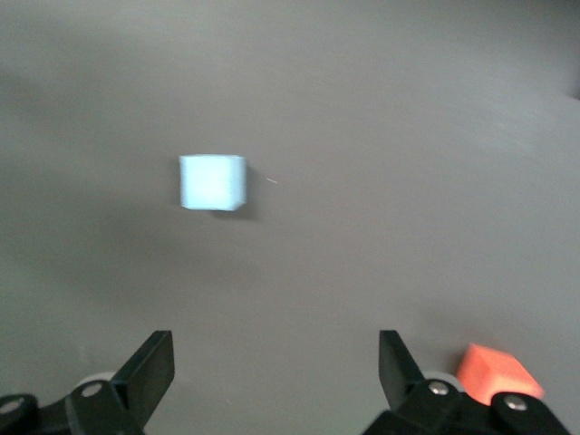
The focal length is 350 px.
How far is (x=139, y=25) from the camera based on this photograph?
43.1 centimetres

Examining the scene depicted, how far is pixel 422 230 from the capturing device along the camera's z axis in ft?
1.500

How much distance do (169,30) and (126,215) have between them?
24.8 centimetres

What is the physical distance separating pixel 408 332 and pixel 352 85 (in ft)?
1.112

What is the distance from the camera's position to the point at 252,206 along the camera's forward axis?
1.538 feet

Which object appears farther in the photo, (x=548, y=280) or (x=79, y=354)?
(x=79, y=354)

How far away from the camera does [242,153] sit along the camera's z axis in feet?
1.494

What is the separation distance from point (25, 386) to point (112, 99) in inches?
18.85

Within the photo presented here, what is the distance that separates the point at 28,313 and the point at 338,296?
470 mm

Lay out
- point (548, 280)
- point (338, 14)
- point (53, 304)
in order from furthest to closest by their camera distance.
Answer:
point (53, 304), point (548, 280), point (338, 14)

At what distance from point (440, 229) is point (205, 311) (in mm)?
345

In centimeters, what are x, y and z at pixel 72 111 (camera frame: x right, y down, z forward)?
(-29.1, -14.2, 46.1)

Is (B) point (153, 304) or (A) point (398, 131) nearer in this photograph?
(A) point (398, 131)

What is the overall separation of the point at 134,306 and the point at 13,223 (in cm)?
21.1

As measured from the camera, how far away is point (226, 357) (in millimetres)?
519

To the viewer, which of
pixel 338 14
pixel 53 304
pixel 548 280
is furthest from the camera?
pixel 53 304

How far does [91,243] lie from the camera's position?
19.62 inches

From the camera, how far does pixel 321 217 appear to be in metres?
0.465

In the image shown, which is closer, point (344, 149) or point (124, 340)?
point (344, 149)

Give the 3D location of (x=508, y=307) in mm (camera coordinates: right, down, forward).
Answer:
(293, 120, 470)

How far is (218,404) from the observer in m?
0.537

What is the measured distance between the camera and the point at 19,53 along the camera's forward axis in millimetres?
450

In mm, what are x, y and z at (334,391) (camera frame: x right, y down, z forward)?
(63, 255, 517)
